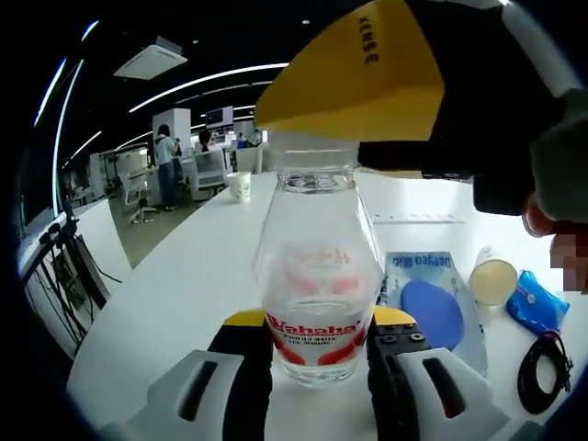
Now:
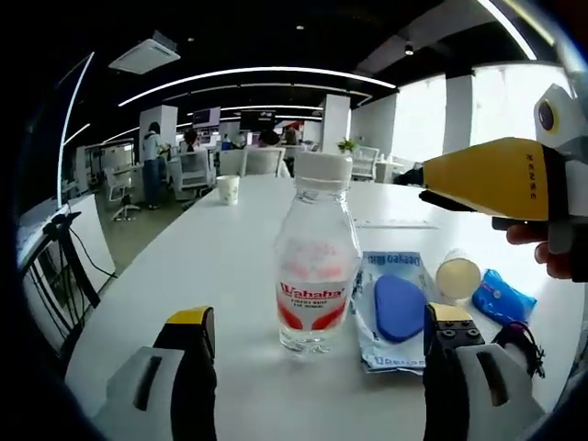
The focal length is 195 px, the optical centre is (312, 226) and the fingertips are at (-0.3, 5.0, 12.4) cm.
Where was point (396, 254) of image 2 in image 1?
[425, 255]
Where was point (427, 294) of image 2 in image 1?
[460, 301]
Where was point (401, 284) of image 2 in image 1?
[430, 290]
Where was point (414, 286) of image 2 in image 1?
[446, 292]
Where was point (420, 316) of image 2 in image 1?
[453, 329]
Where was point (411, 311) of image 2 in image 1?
[444, 323]
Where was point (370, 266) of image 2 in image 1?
[396, 270]
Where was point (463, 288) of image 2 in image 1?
[498, 292]
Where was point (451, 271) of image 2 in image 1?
[486, 274]
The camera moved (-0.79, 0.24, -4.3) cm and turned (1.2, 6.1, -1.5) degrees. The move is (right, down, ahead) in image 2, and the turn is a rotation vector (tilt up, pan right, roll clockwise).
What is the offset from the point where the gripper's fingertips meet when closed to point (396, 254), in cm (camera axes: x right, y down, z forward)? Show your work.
Same point in image 1: (425, 255)
Lens distortion: too large to triangulate
Depth by eye ≈ 29.4 cm
Right of the camera ≈ 13.6 cm
Down from the camera ≈ 4.5 cm
Offset = (right, down, depth) − fingertips = (13.6, 4.5, 29.4) − (-0.3, 5.0, 12.4) = (13.9, -0.5, 17.0) cm
Would the fingertips close on that exact spot? no
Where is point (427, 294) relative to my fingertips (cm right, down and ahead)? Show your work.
Same point in image 1: (460, 301)
Lens distortion: too large to triangulate
Depth by eye ≈ 22.8 cm
Right of the camera ≈ 16.2 cm
Down from the camera ≈ 9.5 cm
Offset = (right, down, depth) − fingertips = (16.2, 9.5, 22.8) − (-0.3, 5.0, 12.4) = (16.5, 4.5, 10.4) cm
Would the fingertips close on that exact spot? no
